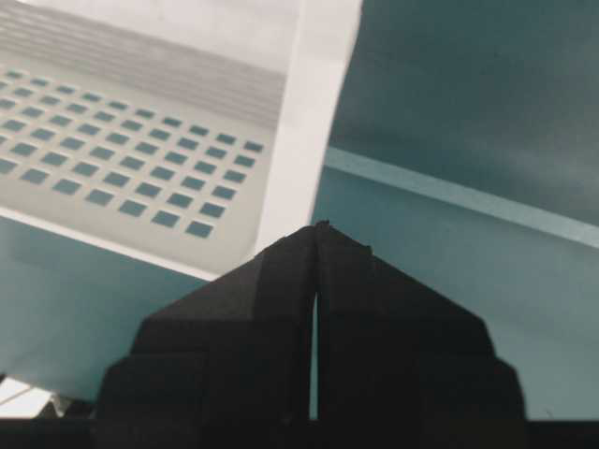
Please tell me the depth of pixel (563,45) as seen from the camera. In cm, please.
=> Around 28.3 cm.
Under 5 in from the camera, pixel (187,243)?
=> no
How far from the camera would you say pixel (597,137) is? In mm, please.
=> Approximately 300 mm.
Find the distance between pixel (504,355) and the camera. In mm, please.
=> It's about 383 mm away.
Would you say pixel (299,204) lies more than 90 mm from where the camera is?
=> yes
